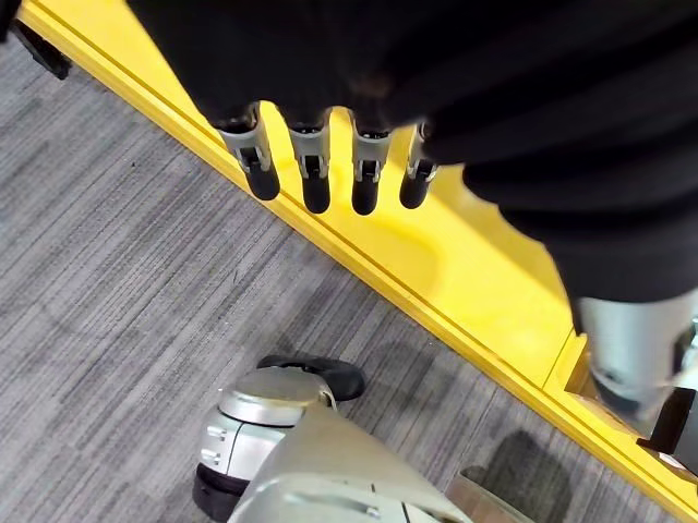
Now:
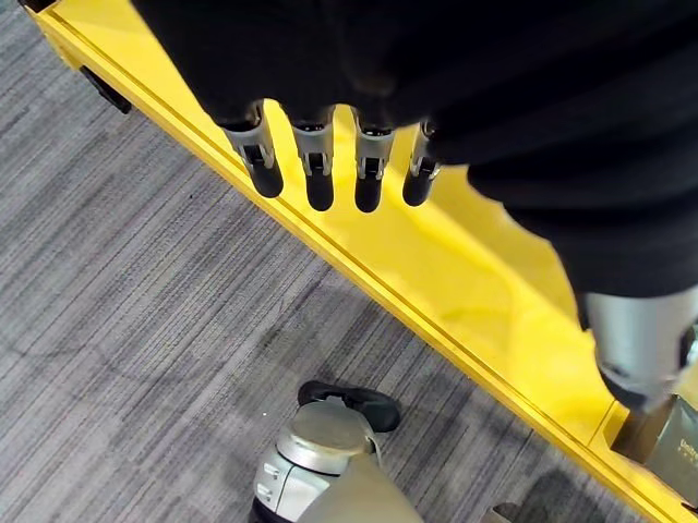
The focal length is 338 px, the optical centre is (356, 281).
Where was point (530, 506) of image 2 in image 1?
[497, 468]
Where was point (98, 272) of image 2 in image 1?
[31, 245]
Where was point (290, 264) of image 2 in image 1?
[244, 233]
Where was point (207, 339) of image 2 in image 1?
[154, 313]
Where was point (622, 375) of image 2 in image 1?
on the gripper
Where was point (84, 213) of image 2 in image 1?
[15, 182]
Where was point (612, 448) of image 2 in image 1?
[566, 388]
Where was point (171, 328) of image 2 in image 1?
[114, 302]
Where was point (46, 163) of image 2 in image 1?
out of view
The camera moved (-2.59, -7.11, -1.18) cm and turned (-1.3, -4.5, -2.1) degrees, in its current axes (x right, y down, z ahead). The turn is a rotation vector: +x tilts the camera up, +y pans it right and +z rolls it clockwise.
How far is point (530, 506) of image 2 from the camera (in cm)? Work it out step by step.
In image 1: (497, 468)
Lens distortion: small
With the camera's turn undone = (497, 468) rotated by (1.3, 4.5, 2.1) degrees = (520, 470)
Parallax in y = 470 - 506 = -36 px
Pixels from centre = 470 - 281 = 189 px
Depth = (focal length × move down - pixels from centre × move ahead) / parallax = (338 × (-7.11) - 189 × (-1.18)) / (-36) = (-2403.18 - (-223.02)) / (-36) = -2180.16 / (-36) = 60.6 cm
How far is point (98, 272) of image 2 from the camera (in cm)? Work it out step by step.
In image 1: (31, 245)
Lens distortion: small
With the camera's turn undone = (31, 245) rotated by (1.3, 4.5, 2.1) degrees = (79, 229)
Parallax in y = 229 - 272 = -43 px
Pixels from centre = 229 - 281 = -52 px
Depth = (focal length × move down - pixels from centre × move ahead) / parallax = (338 × (-7.11) - (-52) × (-1.18)) / (-43) = (-2403.18 - 61.36) / (-43) = -2464.54 / (-43) = 57.3 cm
